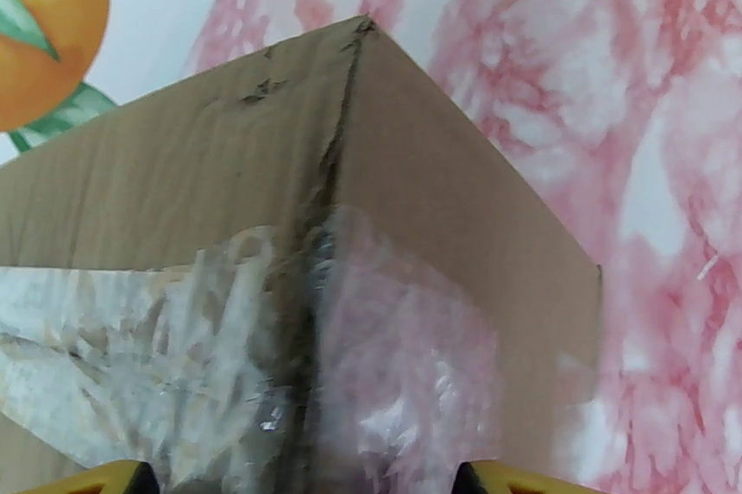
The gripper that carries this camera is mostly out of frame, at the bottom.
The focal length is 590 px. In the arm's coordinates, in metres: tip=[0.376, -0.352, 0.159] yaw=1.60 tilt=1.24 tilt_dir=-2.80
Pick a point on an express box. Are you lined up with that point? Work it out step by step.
Express box: pixel (198, 213)
Spot straight below the gripper: (272, 477)
Gap right in the image ≈ 0.000 m
Gap up in the image ≈ 0.044 m
Image right, in the arm's axes = (cos(yaw), sin(yaw)) = (cos(1.60), sin(1.60)) = (-0.029, 1.000)
Image up, in the arm's axes = (-sin(yaw), cos(yaw)) = (-1.000, -0.029)
Move = gap right · image right + gap up · image up = 0.000 · (-0.029, 1.000) + 0.044 · (-1.000, -0.029) = (-0.044, -0.001) m
Target = tip + move = (0.376, -0.352) + (-0.044, -0.001) = (0.332, -0.353) m
Distance to move = √((-0.044)² + (-0.001)²) = 0.044 m
Lined up (within 0.02 m)? 0.044 ≥ 0.02, so no
